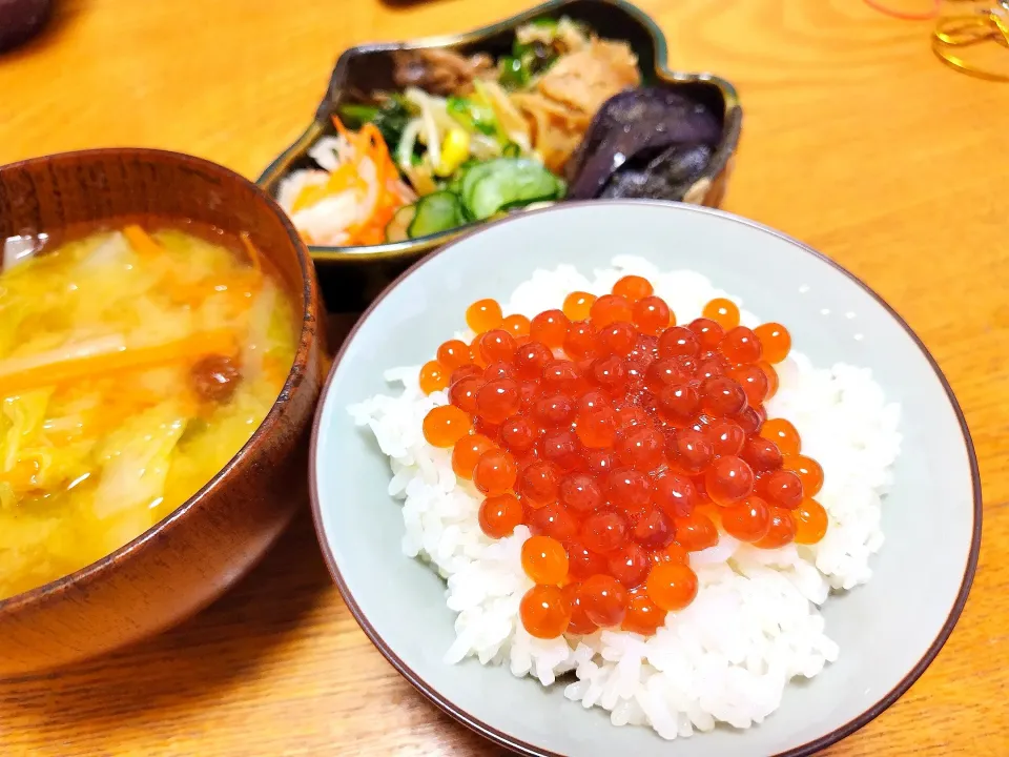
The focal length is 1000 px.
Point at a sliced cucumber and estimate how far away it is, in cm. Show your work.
Location: (508, 185)
Opposite edges: (462, 192), (562, 181)
Apparent span = sqrt((562 - 462)^2 + (192 - 181)^2) = 101 px
Physical span ≈ 2.5 cm
Depth = focal length * physical span / apparent span = 1000 * 2.5 / 101 = 24.8 cm
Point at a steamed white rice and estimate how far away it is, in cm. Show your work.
Location: (732, 576)
Opposite edges: (404, 534), (874, 551)
Apparent span = sqrt((874 - 404)^2 + (551 - 534)^2) = 470 px
Physical span ≈ 8.4 cm
Depth = focal length * physical span / apparent span = 1000 * 8.4 / 470 = 17.9 cm
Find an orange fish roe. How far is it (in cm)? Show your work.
Location: (620, 449)
Opposite edges: (421, 386), (825, 512)
Apparent span = sqrt((825 - 421)^2 + (512 - 386)^2) = 423 px
Physical span ≈ 7.6 cm
Depth = focal length * physical span / apparent span = 1000 * 7.6 / 423 = 18.0 cm
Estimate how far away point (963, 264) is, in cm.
24.1
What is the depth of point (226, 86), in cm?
29.5
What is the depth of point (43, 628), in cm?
15.6
